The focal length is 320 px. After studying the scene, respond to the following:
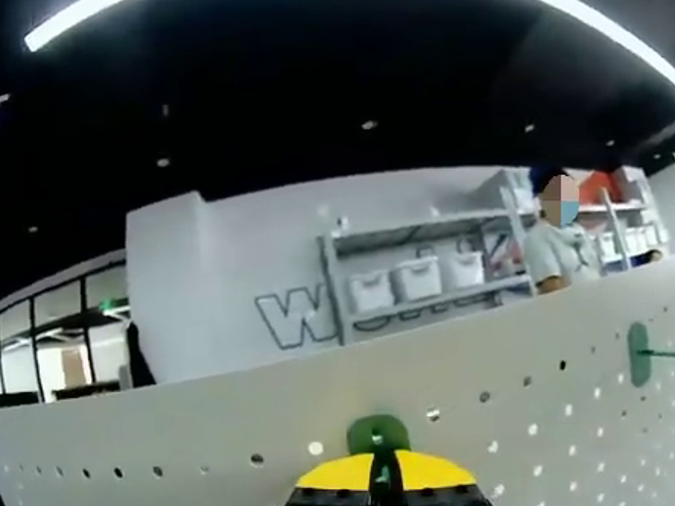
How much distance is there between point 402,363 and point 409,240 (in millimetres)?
2618

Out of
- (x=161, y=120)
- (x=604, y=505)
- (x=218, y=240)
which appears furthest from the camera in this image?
(x=218, y=240)

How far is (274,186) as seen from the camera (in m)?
2.922

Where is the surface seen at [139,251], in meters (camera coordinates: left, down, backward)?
(1.739, -0.079, -2.453)

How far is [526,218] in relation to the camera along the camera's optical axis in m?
2.348

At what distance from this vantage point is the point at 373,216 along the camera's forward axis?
2864 millimetres

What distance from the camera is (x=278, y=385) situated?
12.0cm

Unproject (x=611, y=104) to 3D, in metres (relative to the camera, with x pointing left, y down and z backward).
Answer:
(-2.731, -1.742, -2.200)

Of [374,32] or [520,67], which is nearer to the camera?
[374,32]

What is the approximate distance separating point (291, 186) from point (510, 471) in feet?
9.675

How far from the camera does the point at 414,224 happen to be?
230.8 cm

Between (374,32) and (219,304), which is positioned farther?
(219,304)

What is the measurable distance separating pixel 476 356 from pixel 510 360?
1.9 centimetres

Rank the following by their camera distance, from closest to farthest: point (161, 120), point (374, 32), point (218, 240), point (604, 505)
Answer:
point (604, 505), point (374, 32), point (161, 120), point (218, 240)

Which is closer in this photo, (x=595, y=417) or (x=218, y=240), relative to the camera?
(x=595, y=417)

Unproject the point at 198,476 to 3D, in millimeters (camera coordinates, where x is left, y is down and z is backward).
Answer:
(65, 92, -106)

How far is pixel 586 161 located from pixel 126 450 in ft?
15.003

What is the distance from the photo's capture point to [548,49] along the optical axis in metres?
1.754

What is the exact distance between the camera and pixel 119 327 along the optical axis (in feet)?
9.368

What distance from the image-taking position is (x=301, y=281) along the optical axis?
269.4cm

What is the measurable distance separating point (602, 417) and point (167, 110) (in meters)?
2.475

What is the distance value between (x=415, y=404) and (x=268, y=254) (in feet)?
8.831

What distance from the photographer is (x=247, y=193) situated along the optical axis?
2.890 meters
